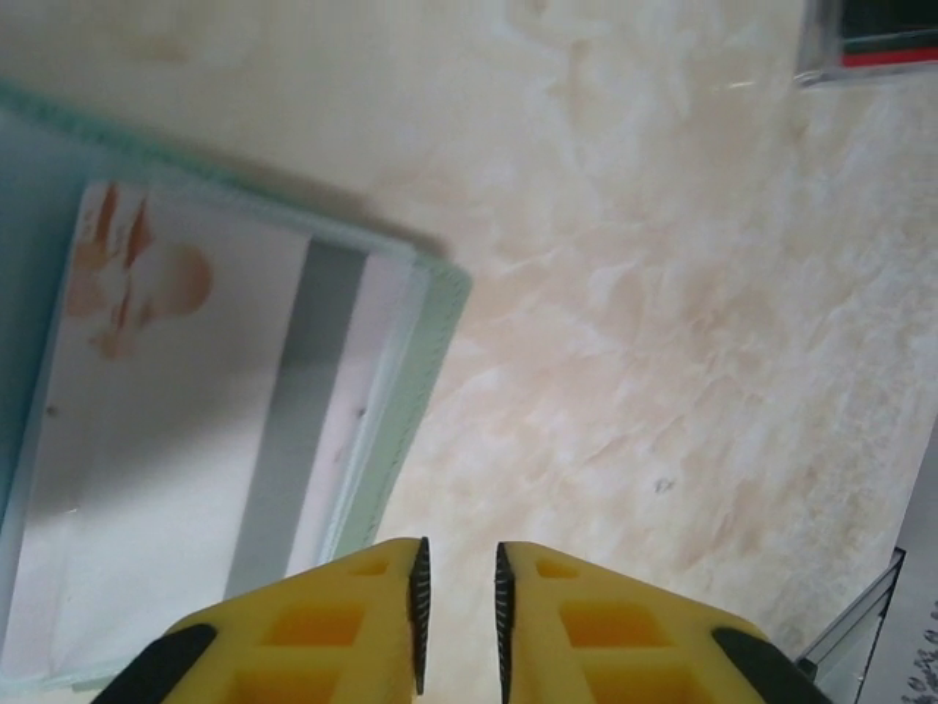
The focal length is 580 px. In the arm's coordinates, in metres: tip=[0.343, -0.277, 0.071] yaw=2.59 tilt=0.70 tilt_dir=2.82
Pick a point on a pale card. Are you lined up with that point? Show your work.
Pale card: at (163, 442)
Where the gripper would land if it went straight down: (329, 461)
Gap right in the picture ~ -0.032 m
Gap up in the picture ~ 0.014 m
Picture right, in the arm's axes = (cos(yaw), sin(yaw)) = (cos(2.59), sin(2.59)) = (-0.852, 0.524)
Picture up, in the arm's axes = (-sin(yaw), cos(yaw)) = (-0.524, -0.852)
Move = gap right * picture right + gap up * picture up = -0.032 * (-0.852, 0.524) + 0.014 * (-0.524, -0.852) = (0.020, -0.029) m
Goal = tip + move = (0.343, -0.277) + (0.020, -0.029) = (0.363, -0.306) m
Length of the move = sqrt(0.020**2 + (-0.029)**2) = 0.035 m
Lined up (within 0.02 m)? 0.035 >= 0.02, so no
